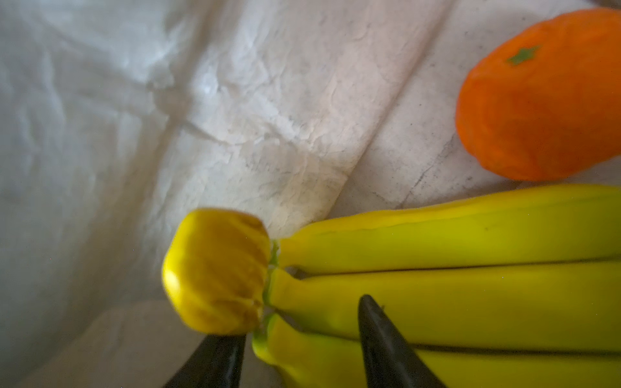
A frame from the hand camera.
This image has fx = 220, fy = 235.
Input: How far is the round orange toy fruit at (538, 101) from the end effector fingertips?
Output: About 5 in straight-line.
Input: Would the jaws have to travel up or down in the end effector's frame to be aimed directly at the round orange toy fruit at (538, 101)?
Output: You'd move up.
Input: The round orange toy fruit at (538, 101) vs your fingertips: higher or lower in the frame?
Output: The round orange toy fruit at (538, 101) is higher in the frame.
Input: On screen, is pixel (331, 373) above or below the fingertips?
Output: Pixel (331, 373) appears below the fingertips in the picture.
